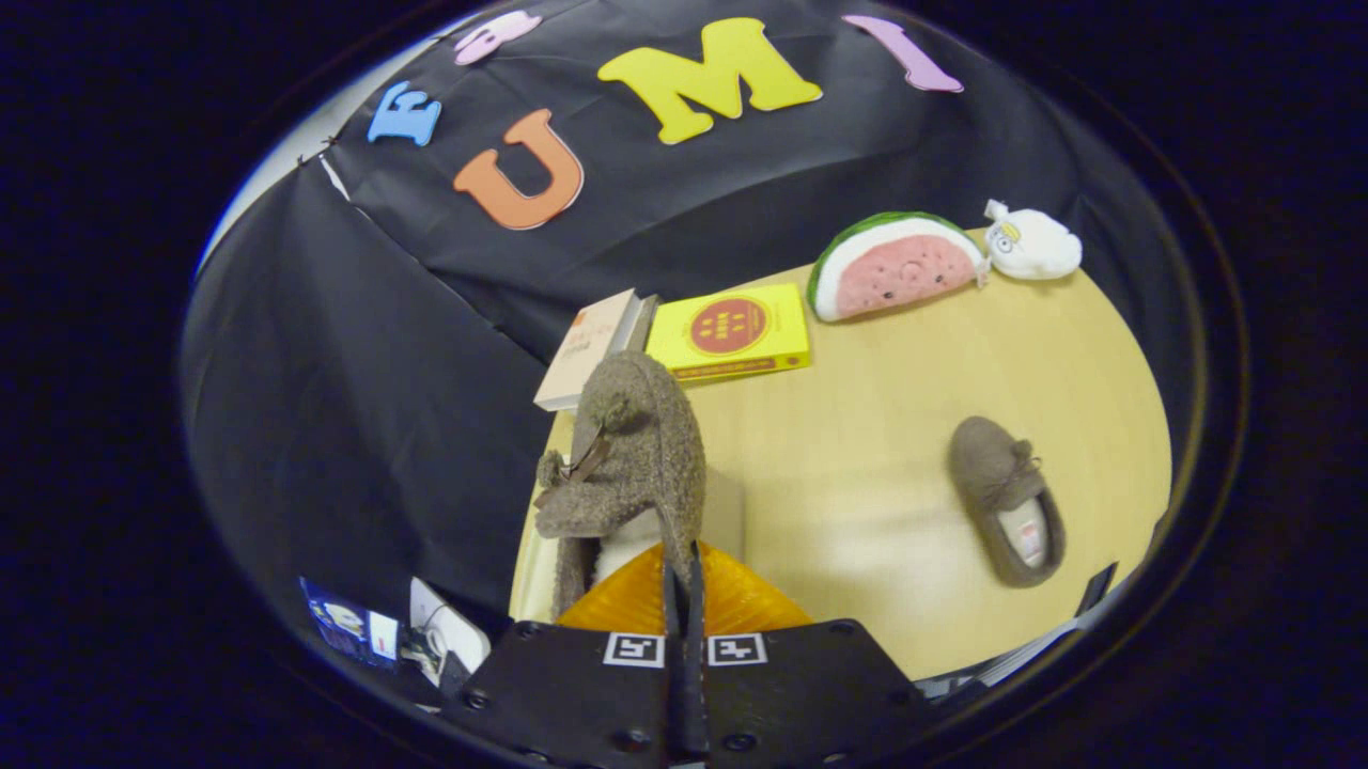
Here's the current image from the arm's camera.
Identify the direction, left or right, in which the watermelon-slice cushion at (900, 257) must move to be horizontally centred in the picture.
Left

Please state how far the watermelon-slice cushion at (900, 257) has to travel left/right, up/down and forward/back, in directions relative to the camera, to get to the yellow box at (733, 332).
0.233 m to the left, 0.114 m down, 0.138 m forward

